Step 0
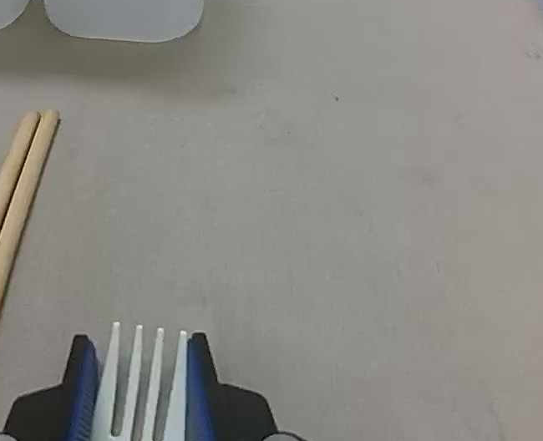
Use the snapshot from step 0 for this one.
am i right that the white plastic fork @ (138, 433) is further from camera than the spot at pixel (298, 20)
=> No
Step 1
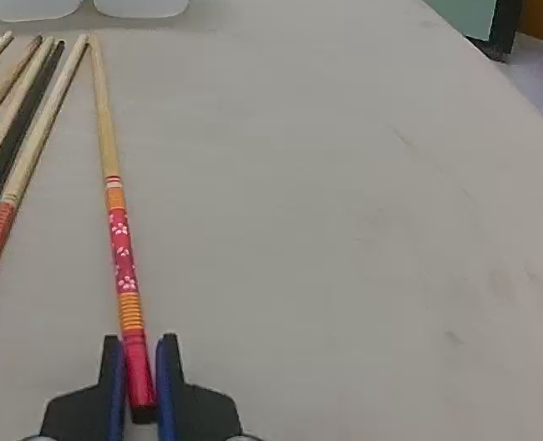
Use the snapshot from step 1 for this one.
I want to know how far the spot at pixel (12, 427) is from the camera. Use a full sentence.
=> The camera's distance to the spot at pixel (12, 427) comes out to 106 millimeters.
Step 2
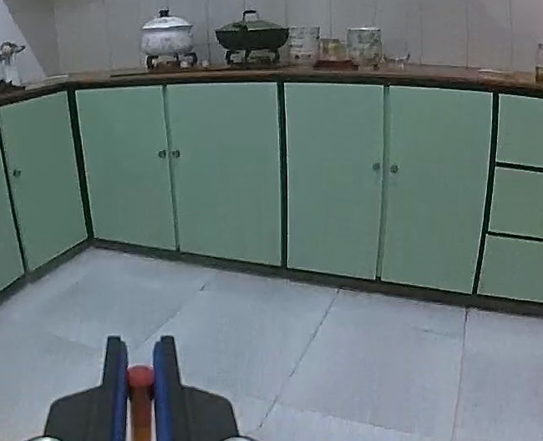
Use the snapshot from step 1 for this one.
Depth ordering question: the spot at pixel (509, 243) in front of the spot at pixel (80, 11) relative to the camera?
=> Yes
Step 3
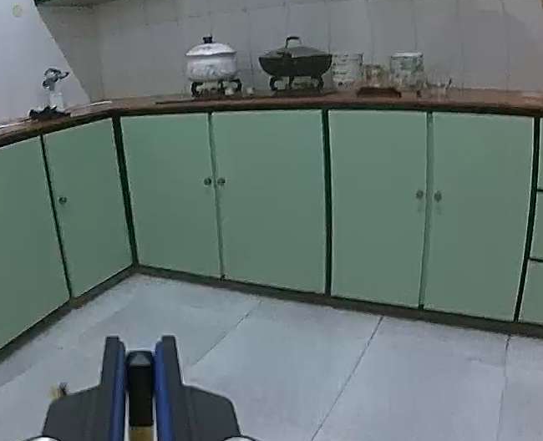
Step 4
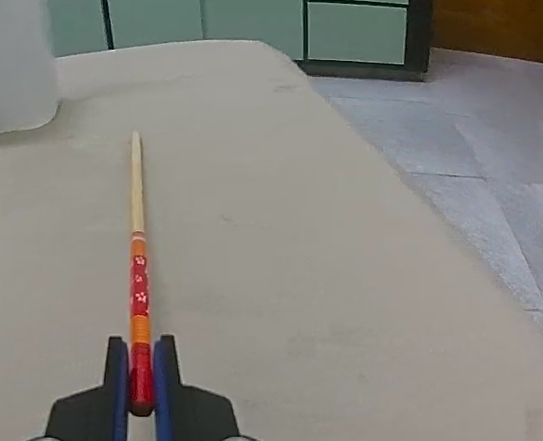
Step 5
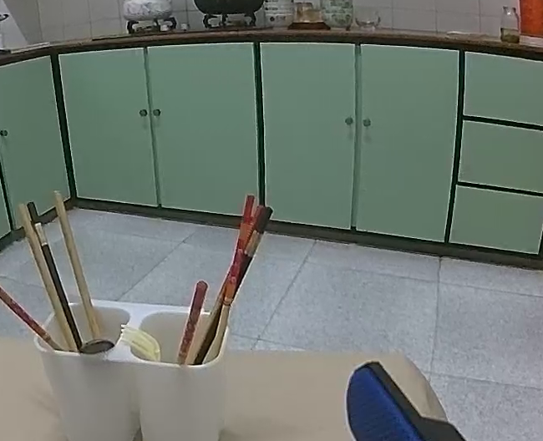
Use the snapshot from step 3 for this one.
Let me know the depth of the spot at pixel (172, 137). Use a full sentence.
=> The camera's distance to the spot at pixel (172, 137) comes out to 2032 millimeters.
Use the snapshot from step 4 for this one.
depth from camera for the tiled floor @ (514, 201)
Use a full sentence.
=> Measured from the camera, the tiled floor @ (514, 201) is 1236 millimeters away.
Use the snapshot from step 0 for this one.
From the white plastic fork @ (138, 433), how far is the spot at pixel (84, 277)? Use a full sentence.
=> The direct distance between the white plastic fork @ (138, 433) and the spot at pixel (84, 277) works out to 46 millimeters.
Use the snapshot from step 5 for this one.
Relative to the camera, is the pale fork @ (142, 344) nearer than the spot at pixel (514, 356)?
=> Yes
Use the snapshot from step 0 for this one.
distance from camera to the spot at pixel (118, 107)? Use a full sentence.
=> The image puts the spot at pixel (118, 107) at a depth of 168 millimeters.
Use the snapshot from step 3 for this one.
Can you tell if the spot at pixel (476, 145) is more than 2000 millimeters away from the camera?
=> No
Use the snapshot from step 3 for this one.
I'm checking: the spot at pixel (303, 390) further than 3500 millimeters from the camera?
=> No
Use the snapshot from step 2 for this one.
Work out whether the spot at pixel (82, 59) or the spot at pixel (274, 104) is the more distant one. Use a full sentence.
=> From the camera's viewpoint, the farther of the spot at pixel (82, 59) and the spot at pixel (274, 104) is the spot at pixel (82, 59).
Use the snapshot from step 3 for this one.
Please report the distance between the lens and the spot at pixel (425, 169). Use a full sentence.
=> Relative to the camera, the spot at pixel (425, 169) sits at a depth of 1653 millimeters.
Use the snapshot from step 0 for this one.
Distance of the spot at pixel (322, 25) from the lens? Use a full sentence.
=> The z-distance from the camera to the spot at pixel (322, 25) is 210 millimeters.
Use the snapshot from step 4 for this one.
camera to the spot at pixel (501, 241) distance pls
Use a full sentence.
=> From where the picture was taken, the spot at pixel (501, 241) is about 1097 millimeters away.
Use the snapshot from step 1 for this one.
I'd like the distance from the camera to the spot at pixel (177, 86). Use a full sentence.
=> The distance from the camera to the spot at pixel (177, 86) is 239 millimeters.
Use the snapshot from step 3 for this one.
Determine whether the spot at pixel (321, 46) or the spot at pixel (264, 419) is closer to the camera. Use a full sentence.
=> When the spot at pixel (321, 46) and the spot at pixel (264, 419) are compared by distance to the camera, the closer is the spot at pixel (264, 419).
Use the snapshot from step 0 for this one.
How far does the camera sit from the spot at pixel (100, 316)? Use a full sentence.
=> The camera is separated from the spot at pixel (100, 316) by 127 millimeters.
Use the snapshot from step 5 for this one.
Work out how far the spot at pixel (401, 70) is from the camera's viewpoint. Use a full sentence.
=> By my estimate, the spot at pixel (401, 70) is 1658 millimeters from the camera.
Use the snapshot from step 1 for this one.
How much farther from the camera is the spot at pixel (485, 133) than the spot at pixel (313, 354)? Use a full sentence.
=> The front-to-back separation from the spot at pixel (313, 354) back to the spot at pixel (485, 133) is 104 millimeters.
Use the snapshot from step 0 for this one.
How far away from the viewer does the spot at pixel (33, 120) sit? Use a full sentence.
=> The range from the camera to the spot at pixel (33, 120) is 159 millimeters.
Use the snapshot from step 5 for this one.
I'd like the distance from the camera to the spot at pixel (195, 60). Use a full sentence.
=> From the lens, the spot at pixel (195, 60) is about 1869 millimeters away.
